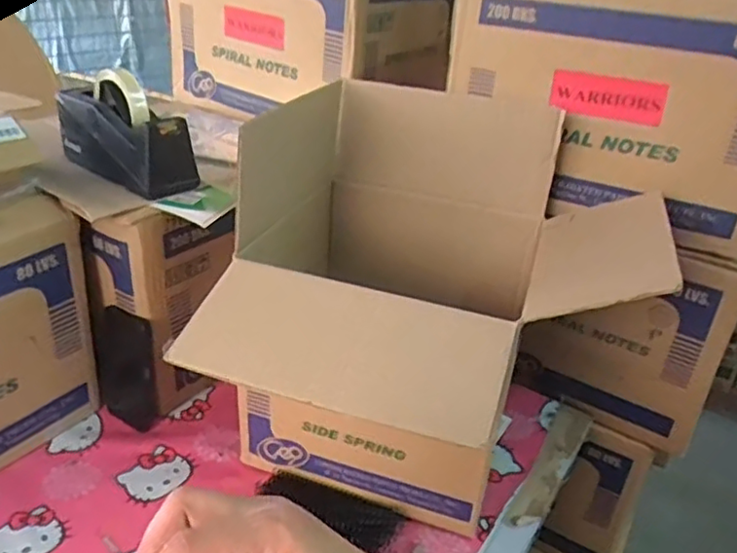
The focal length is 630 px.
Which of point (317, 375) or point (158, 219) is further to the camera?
point (158, 219)

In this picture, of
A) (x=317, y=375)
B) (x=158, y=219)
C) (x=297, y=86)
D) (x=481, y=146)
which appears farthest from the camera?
(x=297, y=86)

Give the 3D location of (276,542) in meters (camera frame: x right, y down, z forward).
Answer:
(-0.040, 0.116, 0.275)

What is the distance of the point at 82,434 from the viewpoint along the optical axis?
2.699 ft

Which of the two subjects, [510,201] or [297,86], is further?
[297,86]

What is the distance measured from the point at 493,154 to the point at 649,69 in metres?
0.210

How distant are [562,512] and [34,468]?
77.9 centimetres

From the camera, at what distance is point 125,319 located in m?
0.787

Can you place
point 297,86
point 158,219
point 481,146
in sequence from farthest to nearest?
point 297,86, point 481,146, point 158,219

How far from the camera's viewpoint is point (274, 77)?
1017 mm

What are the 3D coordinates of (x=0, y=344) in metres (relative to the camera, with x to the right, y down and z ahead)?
(-0.406, 0.075, 0.699)

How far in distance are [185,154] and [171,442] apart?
36.9 cm

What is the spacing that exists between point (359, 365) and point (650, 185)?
18.40 inches

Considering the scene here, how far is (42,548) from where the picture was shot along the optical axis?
2.224 ft

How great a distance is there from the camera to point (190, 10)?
1.057 meters

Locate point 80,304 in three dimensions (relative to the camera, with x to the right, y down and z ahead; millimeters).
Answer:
(-354, 34, 778)

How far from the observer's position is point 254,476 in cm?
78.4

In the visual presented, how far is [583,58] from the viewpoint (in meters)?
0.804

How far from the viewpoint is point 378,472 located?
2.380ft

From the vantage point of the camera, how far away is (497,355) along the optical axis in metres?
0.570

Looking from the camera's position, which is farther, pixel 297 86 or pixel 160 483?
pixel 297 86

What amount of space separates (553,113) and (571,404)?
442 mm

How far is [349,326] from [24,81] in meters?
1.529
